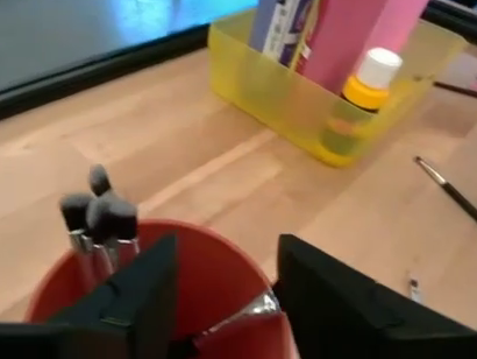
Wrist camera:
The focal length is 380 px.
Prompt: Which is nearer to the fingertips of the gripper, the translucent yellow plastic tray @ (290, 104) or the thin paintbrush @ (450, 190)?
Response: translucent yellow plastic tray

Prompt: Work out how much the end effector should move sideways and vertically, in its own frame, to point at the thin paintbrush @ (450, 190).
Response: 223 mm right; 65 mm down

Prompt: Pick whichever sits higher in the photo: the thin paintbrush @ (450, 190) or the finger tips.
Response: the thin paintbrush @ (450, 190)

